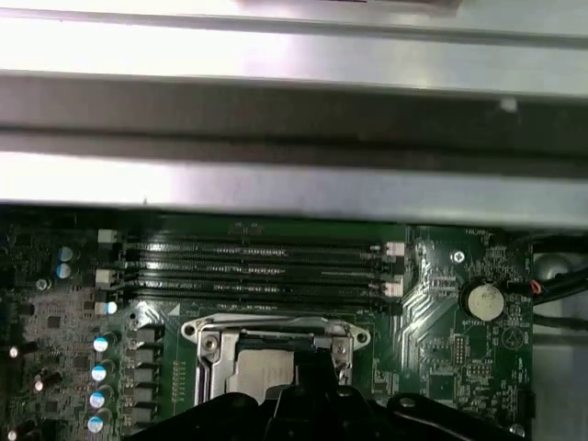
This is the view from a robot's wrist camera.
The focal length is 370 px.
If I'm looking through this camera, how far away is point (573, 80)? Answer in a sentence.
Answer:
The camera sees point (573, 80) at a depth of 0.232 m.
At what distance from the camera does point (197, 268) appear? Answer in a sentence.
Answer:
Measured from the camera, point (197, 268) is 0.199 m away.
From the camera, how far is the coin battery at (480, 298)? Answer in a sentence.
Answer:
In camera coordinates, the coin battery at (480, 298) has a depth of 0.196 m.
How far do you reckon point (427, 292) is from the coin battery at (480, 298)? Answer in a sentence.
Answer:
The distance from point (427, 292) to the coin battery at (480, 298) is 0.027 m.
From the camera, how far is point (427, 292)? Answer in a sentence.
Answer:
From the viewpoint of this photo, point (427, 292) is 0.202 m away.
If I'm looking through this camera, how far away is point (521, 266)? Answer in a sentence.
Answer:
Looking through the camera, point (521, 266) is about 0.203 m away.
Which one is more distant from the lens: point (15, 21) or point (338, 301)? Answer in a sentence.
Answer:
Given point (15, 21) and point (338, 301), the farther one from the lens is point (15, 21).
